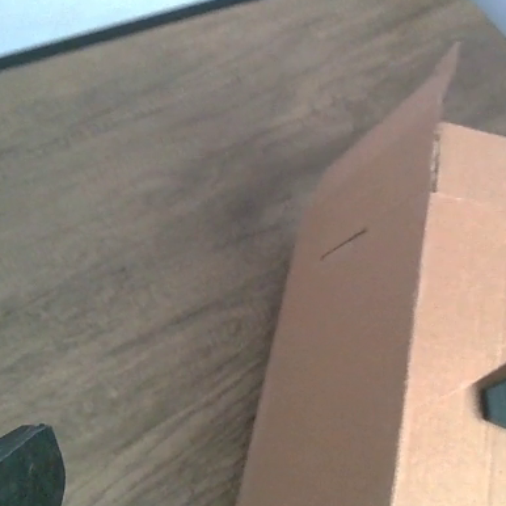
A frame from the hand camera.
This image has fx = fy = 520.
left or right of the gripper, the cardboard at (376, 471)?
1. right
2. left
1.
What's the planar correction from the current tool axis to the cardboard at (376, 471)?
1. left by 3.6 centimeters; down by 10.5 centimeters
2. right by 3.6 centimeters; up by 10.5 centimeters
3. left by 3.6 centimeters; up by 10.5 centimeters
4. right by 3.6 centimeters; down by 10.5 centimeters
4.
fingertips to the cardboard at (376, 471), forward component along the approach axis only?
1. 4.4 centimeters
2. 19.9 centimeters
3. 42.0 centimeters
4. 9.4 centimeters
4.
